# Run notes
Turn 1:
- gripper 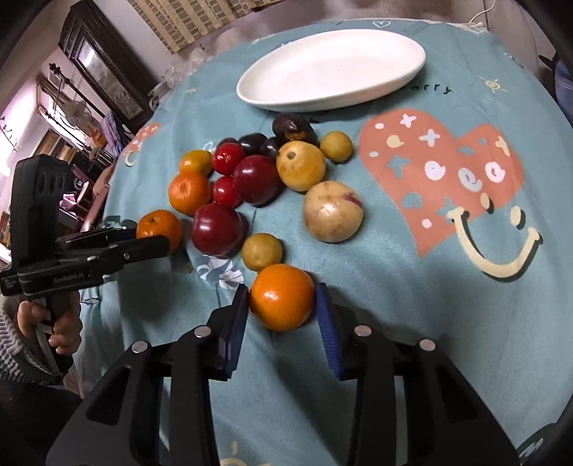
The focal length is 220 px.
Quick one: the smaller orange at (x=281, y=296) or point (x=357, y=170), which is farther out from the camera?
point (x=357, y=170)

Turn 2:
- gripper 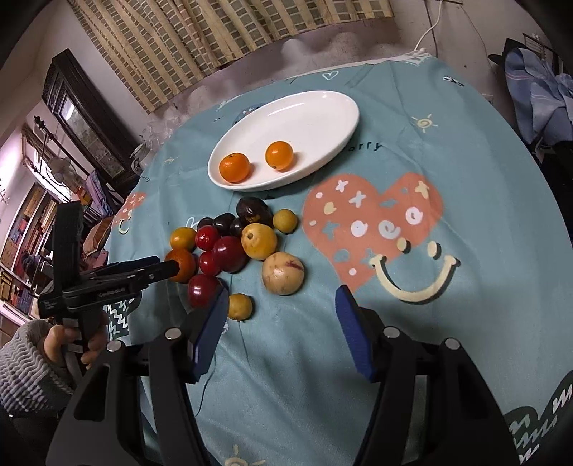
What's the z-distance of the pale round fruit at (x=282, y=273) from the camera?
about 0.19 m

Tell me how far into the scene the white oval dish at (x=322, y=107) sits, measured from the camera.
about 0.33 m

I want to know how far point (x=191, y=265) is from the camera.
about 0.26 m

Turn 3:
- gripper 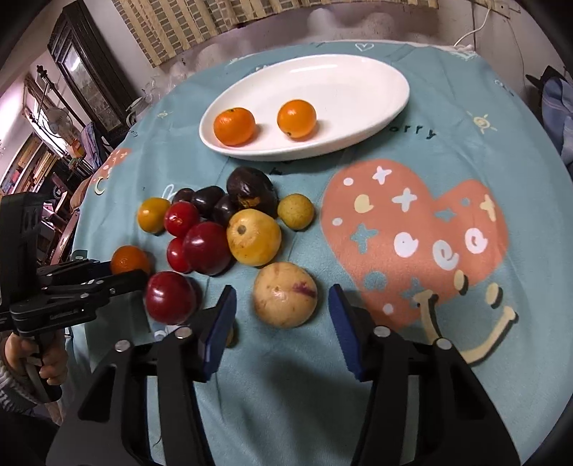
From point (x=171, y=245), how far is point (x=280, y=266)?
about 0.10 m

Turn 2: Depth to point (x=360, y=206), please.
about 0.21 m

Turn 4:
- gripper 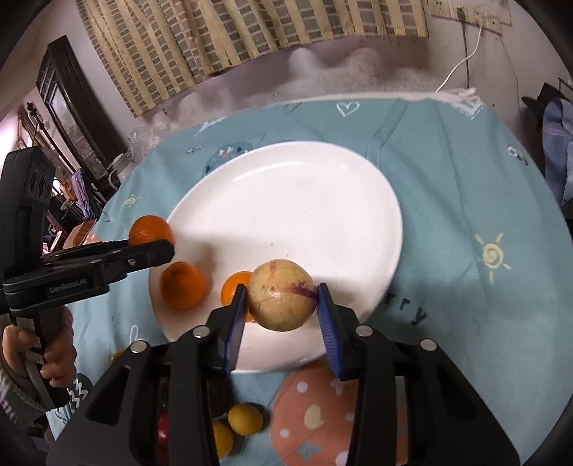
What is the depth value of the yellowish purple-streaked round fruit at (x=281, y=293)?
about 0.11 m

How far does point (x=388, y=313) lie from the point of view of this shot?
about 0.14 m

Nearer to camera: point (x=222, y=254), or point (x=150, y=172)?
point (x=222, y=254)

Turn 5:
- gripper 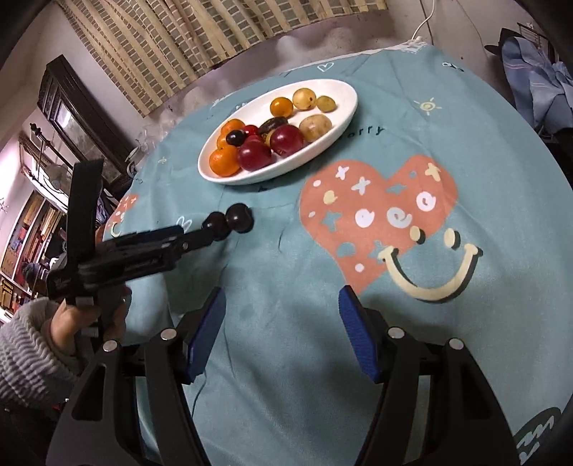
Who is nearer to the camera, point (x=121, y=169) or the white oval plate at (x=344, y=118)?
the white oval plate at (x=344, y=118)

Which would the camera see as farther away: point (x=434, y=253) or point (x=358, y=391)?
point (x=434, y=253)

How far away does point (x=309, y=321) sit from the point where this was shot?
about 0.15 m

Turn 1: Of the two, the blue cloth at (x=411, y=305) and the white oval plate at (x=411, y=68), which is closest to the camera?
the blue cloth

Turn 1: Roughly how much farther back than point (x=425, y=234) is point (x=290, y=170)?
about 0.03 m

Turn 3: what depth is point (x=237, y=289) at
about 0.15 m

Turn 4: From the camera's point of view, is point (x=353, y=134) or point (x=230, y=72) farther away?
point (x=230, y=72)

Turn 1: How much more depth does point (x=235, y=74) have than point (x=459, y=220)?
about 0.25 m

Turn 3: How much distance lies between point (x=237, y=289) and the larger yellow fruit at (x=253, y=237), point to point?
about 0.04 m

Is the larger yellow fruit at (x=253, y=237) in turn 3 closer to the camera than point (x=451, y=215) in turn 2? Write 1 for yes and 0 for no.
1

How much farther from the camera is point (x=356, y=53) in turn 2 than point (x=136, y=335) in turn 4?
0.51 m

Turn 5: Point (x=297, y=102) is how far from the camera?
about 0.30 m

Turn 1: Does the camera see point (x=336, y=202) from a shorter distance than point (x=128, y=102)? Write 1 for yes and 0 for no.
1

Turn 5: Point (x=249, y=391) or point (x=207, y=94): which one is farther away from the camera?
point (x=207, y=94)

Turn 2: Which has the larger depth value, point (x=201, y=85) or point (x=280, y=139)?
point (x=201, y=85)

